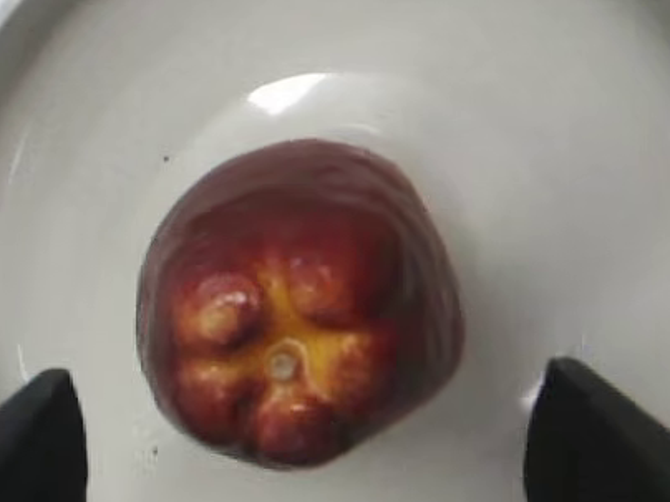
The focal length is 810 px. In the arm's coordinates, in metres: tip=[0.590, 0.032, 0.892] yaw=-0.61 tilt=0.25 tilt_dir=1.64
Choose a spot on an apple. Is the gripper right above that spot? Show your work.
Apple: at (297, 300)
Going straight down, the gripper lands at: (335, 363)
Error right in the image ≈ -0.007 m
Error up in the image ≈ 0.012 m
Image right, in the arm's axes = (cos(yaw), sin(yaw)) = (cos(-0.61), sin(-0.61)) = (0.820, -0.573)
Image up, in the arm's axes = (-sin(yaw), cos(yaw)) = (0.573, 0.820)
Move = error right · image right + error up · image up = -0.007 · (0.820, -0.573) + 0.012 · (0.573, 0.820) = (0.001, 0.014) m
Target = tip + move = (0.590, 0.032) + (0.001, 0.014) = (0.591, 0.046) m
Length of the move = √(0.001² + 0.014²) = 0.014 m
Lined up (within 0.02 m)? 0.014 < 0.02, so yes
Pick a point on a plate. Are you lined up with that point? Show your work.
Plate: at (649, 143)
Going straight down, the gripper lands at: (335, 363)
Error right in the image ≈ 0.071 m
Error up in the image ≈ 0.035 m
Image right, in the arm's axes = (cos(yaw), sin(yaw)) = (cos(-0.61), sin(-0.61)) = (0.820, -0.573)
Image up, in the arm's axes = (-sin(yaw), cos(yaw)) = (0.573, 0.820)
Move = error right · image right + error up · image up = 0.071 · (0.820, -0.573) + 0.035 · (0.573, 0.820) = (0.078, -0.012) m
Target = tip + move = (0.590, 0.032) + (0.078, -0.012) = (0.668, 0.020) m
Length of the move = √(0.078² + (-0.012)²) = 0.079 m
Lined up (within 0.02 m)? 0.079 ≥ 0.02, so no
